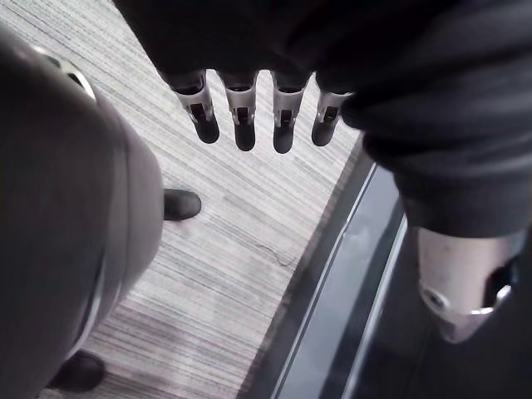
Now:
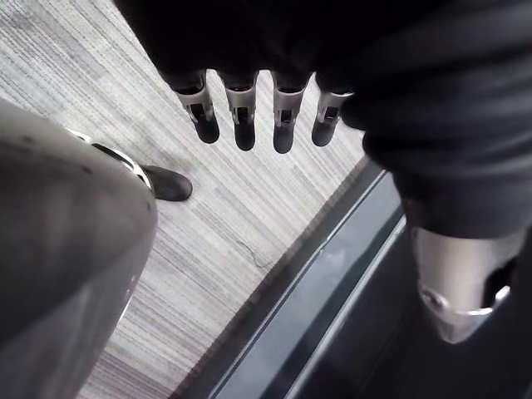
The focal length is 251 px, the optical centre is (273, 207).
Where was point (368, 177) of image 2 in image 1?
hidden
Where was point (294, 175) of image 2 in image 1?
[297, 166]
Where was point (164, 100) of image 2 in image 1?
[153, 122]
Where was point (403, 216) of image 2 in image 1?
hidden
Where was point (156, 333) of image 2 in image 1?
[198, 356]
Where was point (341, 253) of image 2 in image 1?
[364, 232]
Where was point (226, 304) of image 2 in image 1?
[260, 311]
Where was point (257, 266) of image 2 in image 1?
[282, 265]
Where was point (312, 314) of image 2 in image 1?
[350, 301]
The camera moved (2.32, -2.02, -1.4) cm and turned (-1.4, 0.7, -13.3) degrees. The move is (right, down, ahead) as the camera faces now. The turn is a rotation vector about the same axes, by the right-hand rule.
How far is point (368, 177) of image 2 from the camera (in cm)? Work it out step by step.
Same point in image 1: hidden, so can't triangulate
Estimated depth ≈ 65.7 cm
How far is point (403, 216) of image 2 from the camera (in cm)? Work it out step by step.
Same point in image 1: hidden, so can't triangulate
Estimated depth ≈ 64.5 cm
